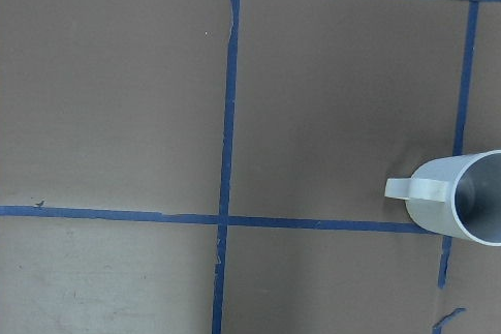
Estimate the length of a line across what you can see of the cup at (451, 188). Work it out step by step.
True size ≈ 7.1 cm
Endpoints: (451, 157), (451, 236)
Apparent size = 236 − 157 = 79 px
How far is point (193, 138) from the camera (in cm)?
48.9
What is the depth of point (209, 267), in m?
0.506
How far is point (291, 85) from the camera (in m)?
0.486
